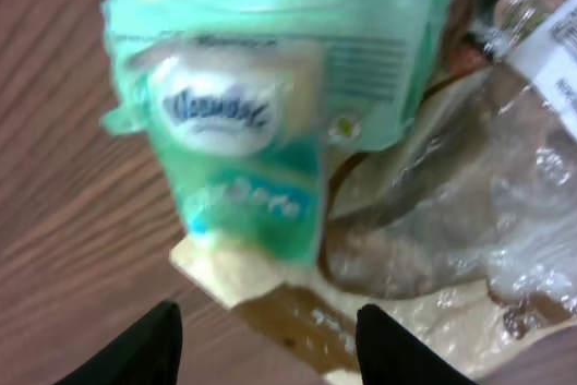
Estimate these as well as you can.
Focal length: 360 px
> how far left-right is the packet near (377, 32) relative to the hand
3.0 cm to the right
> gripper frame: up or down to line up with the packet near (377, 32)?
up
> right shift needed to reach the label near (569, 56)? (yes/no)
yes
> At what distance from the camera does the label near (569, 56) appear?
9.9 cm
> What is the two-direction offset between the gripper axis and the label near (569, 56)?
8.4 cm to the right, 6.4 cm up
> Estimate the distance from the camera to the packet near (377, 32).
10.0 cm
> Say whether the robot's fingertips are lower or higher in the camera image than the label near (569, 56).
lower
